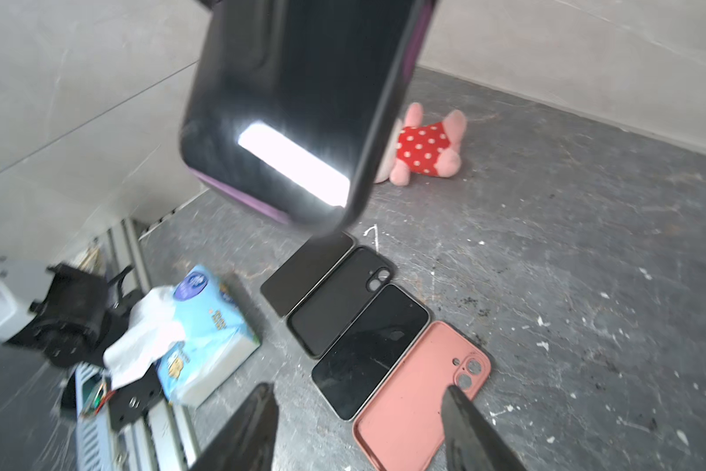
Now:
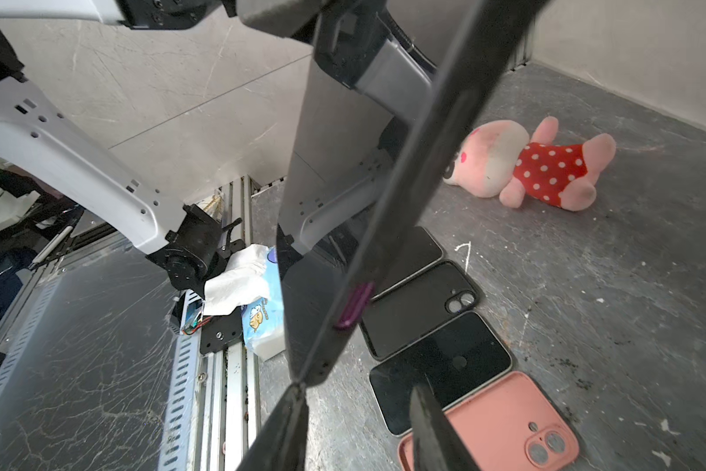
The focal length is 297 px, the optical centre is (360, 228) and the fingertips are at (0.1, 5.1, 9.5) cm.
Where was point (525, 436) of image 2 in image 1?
[452, 372]
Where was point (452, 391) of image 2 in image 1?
[388, 360]
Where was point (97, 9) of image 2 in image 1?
out of view
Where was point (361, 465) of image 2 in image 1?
[322, 463]
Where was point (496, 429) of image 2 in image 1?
[429, 376]
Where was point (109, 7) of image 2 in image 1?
out of view
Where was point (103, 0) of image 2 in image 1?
out of view
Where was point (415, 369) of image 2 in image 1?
[352, 353]
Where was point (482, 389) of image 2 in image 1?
[411, 347]
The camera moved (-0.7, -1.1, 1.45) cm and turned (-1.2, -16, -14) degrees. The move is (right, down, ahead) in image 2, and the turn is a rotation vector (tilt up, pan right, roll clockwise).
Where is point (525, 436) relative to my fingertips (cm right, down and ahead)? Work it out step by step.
Match in image 1: (452, 372)
Lens distortion: small, but non-square pixels can throw off triangulation
Depth ≈ 27.2 cm
Right of the camera ≈ 15.3 cm
Down from the camera ≈ 17.9 cm
Offset = (right, down, depth) − fingertips = (15.3, 17.9, 27.2) − (0.1, 5.1, 9.5) = (15.2, 12.8, 17.7) cm
Is that point where the fingertips would close? no
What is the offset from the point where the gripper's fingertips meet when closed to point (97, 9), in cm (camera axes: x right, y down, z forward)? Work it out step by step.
Match in image 1: out of view, so can't triangulate
Depth ≈ 19.3 cm
Right of the camera ≈ -17.2 cm
Down from the camera ≈ -13.3 cm
Offset = (right, down, depth) − fingertips = (-17.2, -13.3, 19.3) − (0.1, 5.1, 9.5) = (-17.3, -18.4, 9.8) cm
Is that point where the fingertips would close? no
